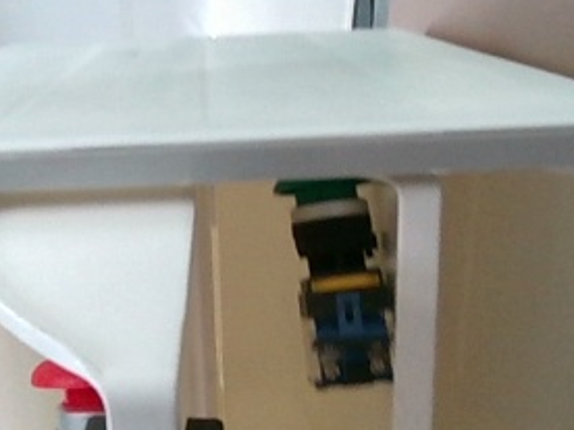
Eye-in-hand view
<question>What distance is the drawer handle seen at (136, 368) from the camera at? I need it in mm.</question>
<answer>139 millimeters</answer>
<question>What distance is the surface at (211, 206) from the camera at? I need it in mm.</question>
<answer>273 millimeters</answer>
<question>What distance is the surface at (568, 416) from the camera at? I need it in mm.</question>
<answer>307 millimeters</answer>
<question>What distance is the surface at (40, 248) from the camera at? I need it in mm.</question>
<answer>188 millimeters</answer>
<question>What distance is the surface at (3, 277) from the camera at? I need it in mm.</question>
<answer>171 millimeters</answer>
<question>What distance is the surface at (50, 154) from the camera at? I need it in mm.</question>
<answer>207 millimeters</answer>
